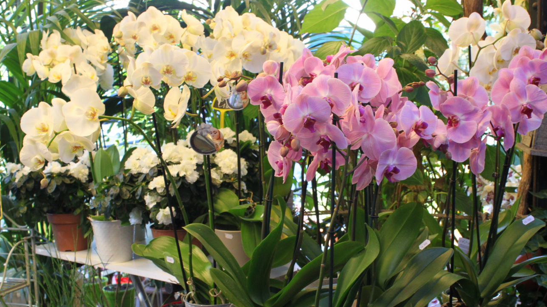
The range from the camera to the spot at pixel (x=152, y=195) is 1.90 m.
The range from the camera to the red plastic pot at (x=68, y=232) is 2.21 m.
The range from the camera to the black orchid stem at (x=171, y=206) is 1.51 m.
The range from the camera to the spot at pixel (x=463, y=297) is 1.49 m.
The range from the camera to the spot at pixel (x=61, y=197) is 2.20 m.
The range from the camera to the spot at pixel (x=81, y=176) is 2.16 m.
From the black orchid stem at (x=171, y=206) to the red plastic pot at (x=68, y=232) it is 0.85 m.
The segment joining the spot at pixel (x=61, y=197) and the spot at pixel (x=152, y=195) has a length of 0.47 m.
